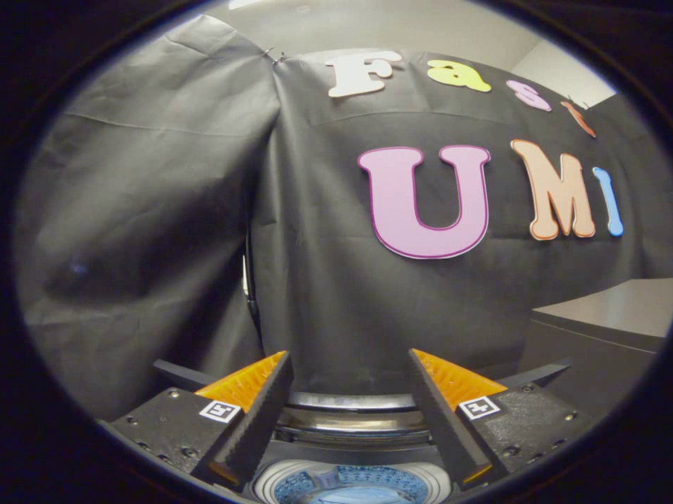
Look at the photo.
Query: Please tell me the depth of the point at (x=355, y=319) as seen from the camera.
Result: 52.2 cm
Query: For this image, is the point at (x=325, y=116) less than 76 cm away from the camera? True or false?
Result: true
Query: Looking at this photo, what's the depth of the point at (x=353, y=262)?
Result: 52.9 cm
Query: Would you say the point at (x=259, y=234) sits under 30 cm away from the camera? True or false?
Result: false
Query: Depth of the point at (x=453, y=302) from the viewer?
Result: 46.9 cm
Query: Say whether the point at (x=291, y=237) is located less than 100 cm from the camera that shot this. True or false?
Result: true
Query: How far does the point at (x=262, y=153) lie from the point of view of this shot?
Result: 47.9 cm
